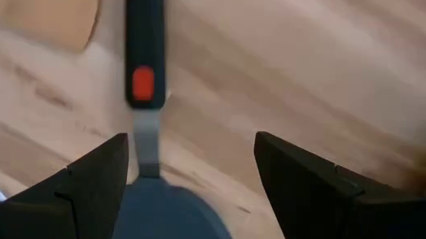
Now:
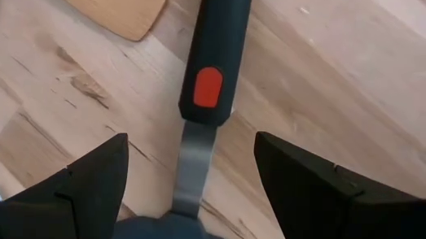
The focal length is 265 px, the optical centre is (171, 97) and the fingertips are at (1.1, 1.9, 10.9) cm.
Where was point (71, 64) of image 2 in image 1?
[30, 79]
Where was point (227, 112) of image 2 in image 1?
[162, 98]
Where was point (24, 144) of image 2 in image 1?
[10, 150]
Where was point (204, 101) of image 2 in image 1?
[142, 94]
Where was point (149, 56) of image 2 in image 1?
[94, 60]
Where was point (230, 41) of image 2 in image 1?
[153, 41]
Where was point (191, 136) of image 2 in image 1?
[141, 119]
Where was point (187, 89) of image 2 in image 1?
[128, 85]
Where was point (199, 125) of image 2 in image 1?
[146, 110]
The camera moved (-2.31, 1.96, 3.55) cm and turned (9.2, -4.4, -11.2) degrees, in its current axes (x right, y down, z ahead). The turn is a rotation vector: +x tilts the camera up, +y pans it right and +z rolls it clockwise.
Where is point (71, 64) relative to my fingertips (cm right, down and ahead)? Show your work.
Match in image 1: (30, 79)
Lens distortion: small
With the camera's turn undone = (30, 79) rotated by (-9.2, 4.4, 11.2) degrees = (58, 97)
Shift in y = 97 - 64 = 33 px
Pixels from centre = 97 - 97 = 0 px
Depth = (focal length · move down - pixels from centre · move ahead) / shift = (265 · 1.96 - 0 · 3.55) / 33 = (519.4 - 0) / 33 = 519.4 / 33 = 15.7 cm
Right of the camera = (x - centre x) · depth / focal length = (71 - 171) · 15.7 / 265 = -5.9 cm
Down from the camera = (y - centre y) · depth / focal length = (64 - 97) · 15.7 / 265 = -2.0 cm
Offset = (right, down, depth) - fingertips = (-5.9, -2.0, 15.7) - (1.1, 1.9, 10.9) = (-7.0, -3.9, 4.8) cm
Between the fingers? no
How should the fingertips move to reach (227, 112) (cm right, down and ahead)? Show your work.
Match in image 1: (162, 98)
Lens distortion: small
With the camera's turn undone = (162, 98) rotated by (-9.2, 4.4, 11.2) degrees = (178, 141)
Shift in x = 178 - 227 = -49 px
Pixels from centre = 178 - 171 = 7 px
Depth = (focal length · move right - pixels from centre · move ahead) / shift = (265 · (-2.31) - 7 · 3.55) / (-49) = (-612.15 - 24.85) / (-49) = -637 / (-49) = 13.0 cm
Right of the camera = (x - centre x) · depth / focal length = (227 - 171) · 13.0 / 265 = 2.7 cm
Down from the camera = (y - centre y) · depth / focal length = (112 - 97) · 13.0 / 265 = 0.7 cm
Offset = (right, down, depth) - fingertips = (2.7, 0.7, 13.0) - (1.1, 1.9, 10.9) = (1.6, -1.2, 2.1) cm
Between the fingers? no
